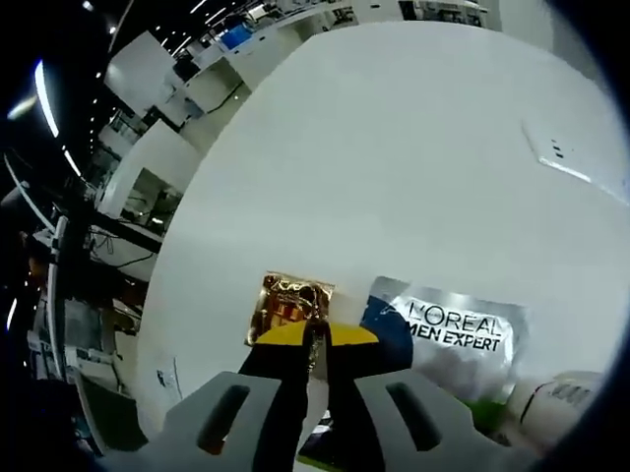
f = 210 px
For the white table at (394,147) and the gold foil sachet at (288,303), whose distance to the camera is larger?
The white table.
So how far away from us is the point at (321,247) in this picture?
16.0 cm.
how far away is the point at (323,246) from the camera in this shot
16.0 cm.
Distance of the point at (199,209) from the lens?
24.5 cm.
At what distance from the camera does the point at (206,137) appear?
221.5 cm.
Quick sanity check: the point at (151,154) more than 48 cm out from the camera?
Yes.
